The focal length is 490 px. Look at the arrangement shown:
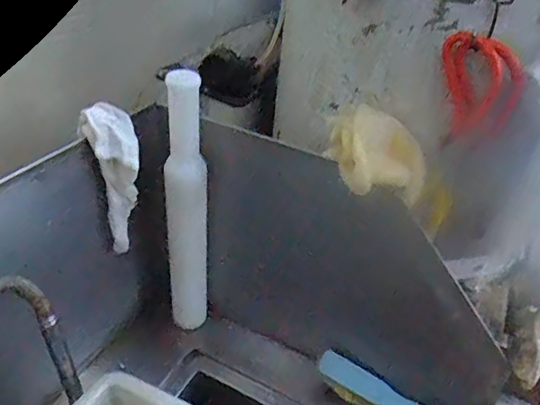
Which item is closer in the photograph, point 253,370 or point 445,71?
point 445,71

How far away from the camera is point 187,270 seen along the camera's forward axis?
26.95 inches

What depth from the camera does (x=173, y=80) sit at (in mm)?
538

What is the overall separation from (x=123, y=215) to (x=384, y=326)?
0.359 meters

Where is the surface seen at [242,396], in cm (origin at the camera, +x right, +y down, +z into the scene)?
(-3.7, 26.6, 67.5)

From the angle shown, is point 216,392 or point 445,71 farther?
point 216,392

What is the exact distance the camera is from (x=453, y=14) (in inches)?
18.86

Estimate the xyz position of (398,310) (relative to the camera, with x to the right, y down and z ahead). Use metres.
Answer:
(0.160, 0.134, 0.613)

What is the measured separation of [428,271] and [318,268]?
0.145m

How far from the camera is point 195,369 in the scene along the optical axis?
700 mm

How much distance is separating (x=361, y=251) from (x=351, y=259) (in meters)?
0.022

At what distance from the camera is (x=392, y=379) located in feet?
2.170

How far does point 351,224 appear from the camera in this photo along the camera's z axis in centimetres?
58.4

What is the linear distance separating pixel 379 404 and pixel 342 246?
0.720 feet

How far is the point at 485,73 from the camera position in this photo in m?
0.487

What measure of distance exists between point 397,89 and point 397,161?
0.082 metres

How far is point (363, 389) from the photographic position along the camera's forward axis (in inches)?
25.71

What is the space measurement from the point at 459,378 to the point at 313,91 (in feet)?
1.314

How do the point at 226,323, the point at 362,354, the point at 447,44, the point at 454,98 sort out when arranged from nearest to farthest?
the point at 447,44, the point at 454,98, the point at 362,354, the point at 226,323

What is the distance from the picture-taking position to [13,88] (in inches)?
30.13

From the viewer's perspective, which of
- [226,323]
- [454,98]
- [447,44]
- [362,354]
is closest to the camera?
[447,44]

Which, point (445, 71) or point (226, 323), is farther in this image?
point (226, 323)

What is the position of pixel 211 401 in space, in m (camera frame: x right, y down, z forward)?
(-0.080, 0.276, 0.681)
